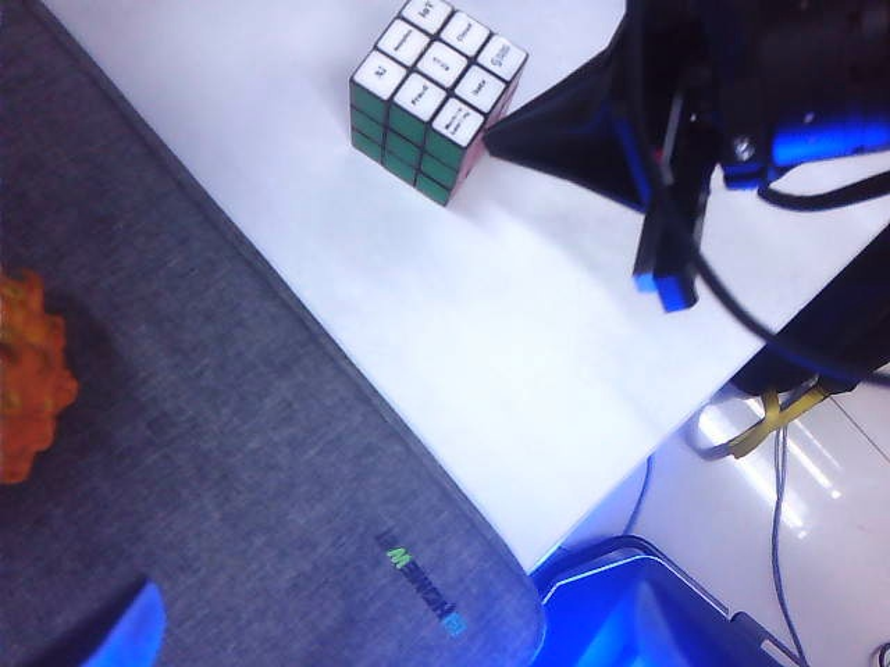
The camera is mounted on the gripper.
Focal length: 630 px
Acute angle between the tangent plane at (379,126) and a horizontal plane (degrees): 89
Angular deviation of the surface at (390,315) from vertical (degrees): 90
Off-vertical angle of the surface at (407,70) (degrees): 89
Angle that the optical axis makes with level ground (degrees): 76
